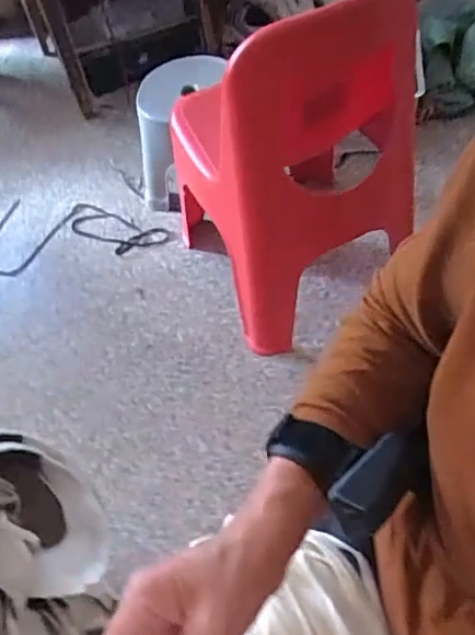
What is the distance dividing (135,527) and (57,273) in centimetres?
58.7

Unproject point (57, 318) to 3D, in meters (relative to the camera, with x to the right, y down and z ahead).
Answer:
(-0.367, 0.001, 1.243)

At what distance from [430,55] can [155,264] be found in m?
0.839

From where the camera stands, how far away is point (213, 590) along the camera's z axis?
0.339 metres

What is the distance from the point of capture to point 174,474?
3.334 feet

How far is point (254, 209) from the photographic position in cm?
100.4

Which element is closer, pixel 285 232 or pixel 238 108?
pixel 238 108

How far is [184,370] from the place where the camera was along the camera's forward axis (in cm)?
113.9

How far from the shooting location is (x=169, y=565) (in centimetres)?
34.8

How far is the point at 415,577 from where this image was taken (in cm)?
44.4

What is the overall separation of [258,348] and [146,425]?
0.812 ft

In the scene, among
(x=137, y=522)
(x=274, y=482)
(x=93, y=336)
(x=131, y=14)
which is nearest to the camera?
(x=274, y=482)

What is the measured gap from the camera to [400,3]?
2.607ft

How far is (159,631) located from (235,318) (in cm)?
87.6

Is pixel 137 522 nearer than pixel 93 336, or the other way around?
pixel 137 522

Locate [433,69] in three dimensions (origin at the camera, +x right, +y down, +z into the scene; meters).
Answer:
(0.467, -0.590, 1.474)

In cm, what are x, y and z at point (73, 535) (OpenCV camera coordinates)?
(-18.3, 24.4, 68.1)

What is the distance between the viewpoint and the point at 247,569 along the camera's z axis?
0.347m

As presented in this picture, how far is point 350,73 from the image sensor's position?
865 mm

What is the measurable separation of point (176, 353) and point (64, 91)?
1068mm

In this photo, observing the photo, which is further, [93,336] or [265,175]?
[93,336]

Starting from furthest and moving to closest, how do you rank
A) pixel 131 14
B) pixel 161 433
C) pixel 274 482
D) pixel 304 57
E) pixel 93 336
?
pixel 131 14 > pixel 93 336 > pixel 161 433 > pixel 304 57 > pixel 274 482

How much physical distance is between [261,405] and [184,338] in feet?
0.681
